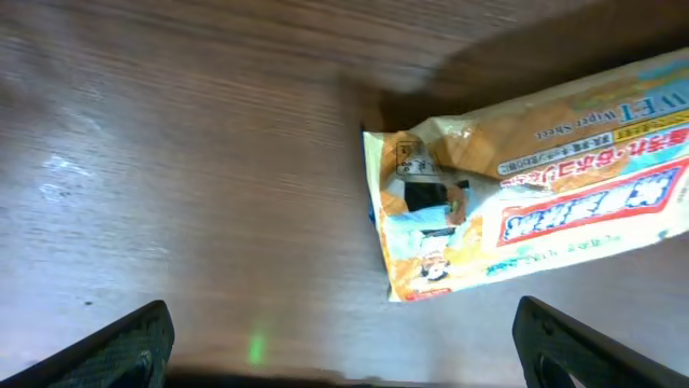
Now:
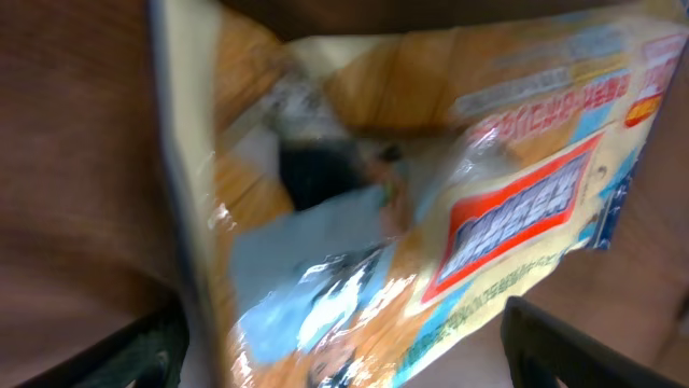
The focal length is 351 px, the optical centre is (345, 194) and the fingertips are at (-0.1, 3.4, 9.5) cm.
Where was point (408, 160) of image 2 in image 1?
[471, 189]
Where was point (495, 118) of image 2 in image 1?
[520, 172]
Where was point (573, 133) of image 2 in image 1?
[622, 169]
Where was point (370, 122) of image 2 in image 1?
[458, 164]
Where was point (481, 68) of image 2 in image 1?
[525, 142]
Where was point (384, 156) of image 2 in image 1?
[460, 185]
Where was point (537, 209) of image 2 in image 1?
[609, 205]
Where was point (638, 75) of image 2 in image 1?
out of view
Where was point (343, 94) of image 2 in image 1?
[445, 149]
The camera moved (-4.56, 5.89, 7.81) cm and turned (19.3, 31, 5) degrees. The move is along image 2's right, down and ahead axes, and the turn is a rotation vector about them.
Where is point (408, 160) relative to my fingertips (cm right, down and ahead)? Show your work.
In image 1: (471, 189)
Lens distortion: small
Without the rotation = (471, 189) rotated by (-19.3, -31, -5) degrees = (279, 309)
Shift in y = 309 - 160 = 149 px
Pixels from centre = 309 - 194 = 115 px
Depth = (focal length * move down - pixels from centre * move ahead) / shift = (351 * 5.89 - 115 * 7.81) / 149 = (2067.39 - 898.15) / 149 = 1169.24 / 149 = 7.8 cm
Right of the camera = (x - centre x) * depth / focal length = (408 - 345) * 7.8 / 351 = 1.4 cm
Down from the camera = (y - centre y) * depth / focal length = (160 - 194) * 7.8 / 351 = -0.8 cm
Offset = (right, down, depth) - fingertips = (1.4, -0.8, 7.8) - (-0.1, 3.4, 9.5) = (1.5, -4.2, -1.7) cm
Between the fingers? no
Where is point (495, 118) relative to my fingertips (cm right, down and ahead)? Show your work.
In image 1: (520, 172)
Lens distortion: small
Without the rotation = (520, 172) rotated by (-19.3, -31, -5) degrees = (321, 285)
Shift in x = 321 - 495 = -174 px
Pixels from centre = 321 - 345 = -24 px
Depth = (focal length * move right - pixels from centre * move ahead) / shift = (351 * (-4.56) - (-24) * 7.81) / (-174) = (-1600.56 - (-187.44)) / (-174) = -1413.12 / (-174) = 8.1 cm
Right of the camera = (x - centre x) * depth / focal length = (495 - 345) * 8.1 / 351 = 3.5 cm
Down from the camera = (y - centre y) * depth / focal length = (118 - 194) * 8.1 / 351 = -1.8 cm
Offset = (right, down, depth) - fingertips = (3.5, -1.8, 8.1) - (-0.1, 3.4, 9.5) = (3.6, -5.2, -1.4) cm
Between the fingers? no
